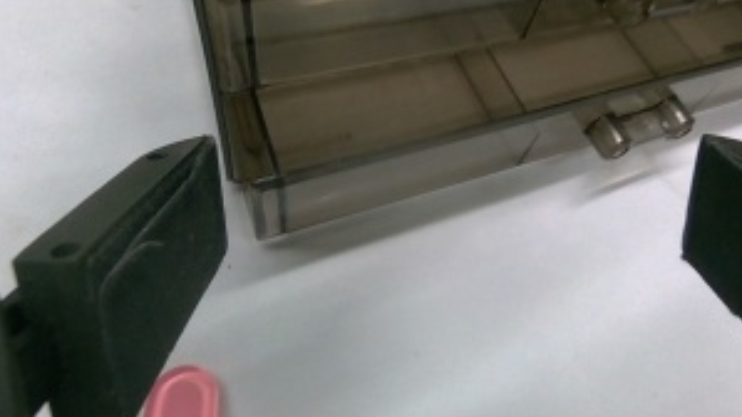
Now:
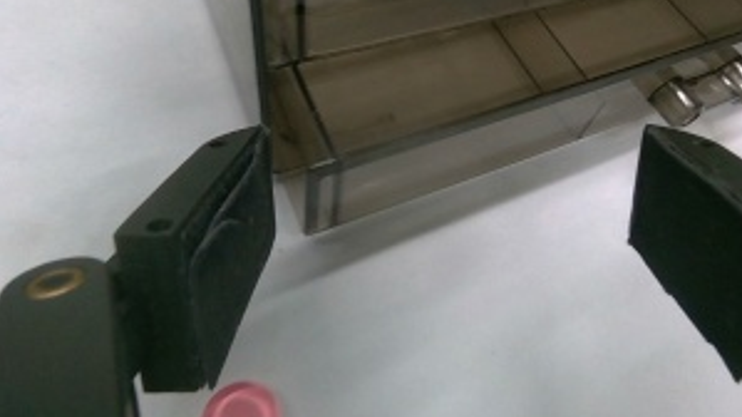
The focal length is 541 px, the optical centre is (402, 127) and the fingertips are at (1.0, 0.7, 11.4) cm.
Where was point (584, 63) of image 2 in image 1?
[526, 96]
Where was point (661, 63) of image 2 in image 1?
[596, 100]
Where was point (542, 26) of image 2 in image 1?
[491, 60]
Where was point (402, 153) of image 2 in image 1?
[343, 172]
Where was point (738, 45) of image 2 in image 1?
[674, 85]
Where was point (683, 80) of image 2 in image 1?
[616, 117]
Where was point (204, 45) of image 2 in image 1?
[186, 62]
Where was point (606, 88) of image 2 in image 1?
[543, 120]
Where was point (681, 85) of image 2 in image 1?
[613, 121]
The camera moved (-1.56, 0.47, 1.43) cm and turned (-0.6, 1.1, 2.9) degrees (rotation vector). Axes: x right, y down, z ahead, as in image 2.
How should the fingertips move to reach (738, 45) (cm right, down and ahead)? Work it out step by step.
Same point in image 1: (674, 85)
Lens distortion: small
Corrected for the turn = (674, 85) rotated by (0.6, -1.1, -2.9) degrees = (659, 66)
Shift in x = 659 - 738 = -79 px
Pixels from centre = 659 - 402 = 257 px
Depth = (focal length * move right - pixels from centre * move ahead) / shift = (541 * (-1.56) - 257 * 1.43) / (-79) = (-843.96 - 367.51) / (-79) = -1211.47 / (-79) = 15.3 cm
Right of the camera = (x - centre x) * depth / focal length = (738 - 402) * 15.3 / 541 = 9.5 cm
Down from the camera = (y - centre y) * depth / focal length = (45 - 127) * 15.3 / 541 = -2.3 cm
From the fingertips = (right, down, depth) - fingertips = (9.5, -2.3, 15.3) - (1.0, 0.7, 11.4) = (8.5, -3.0, 3.9) cm
Between the fingers? no
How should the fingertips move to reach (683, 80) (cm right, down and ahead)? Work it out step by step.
Same point in image 1: (616, 117)
Lens distortion: small
Corrected for the turn = (616, 117) rotated by (0.6, -1.1, -2.9) degrees = (603, 101)
Shift in x = 603 - 683 = -80 px
Pixels from centre = 603 - 402 = 201 px
Depth = (focal length * move right - pixels from centre * move ahead) / shift = (541 * (-1.56) - 201 * 1.43) / (-80) = (-843.96 - 287.43) / (-80) = -1131.39 / (-80) = 14.1 cm
Right of the camera = (x - centre x) * depth / focal length = (683 - 402) * 14.1 / 541 = 7.3 cm
Down from the camera = (y - centre y) * depth / focal length = (80 - 127) * 14.1 / 541 = -1.2 cm
From the fingertips = (right, down, depth) - fingertips = (7.3, -1.2, 14.1) - (1.0, 0.7, 11.4) = (6.3, -1.9, 2.7) cm
Between the fingers? no
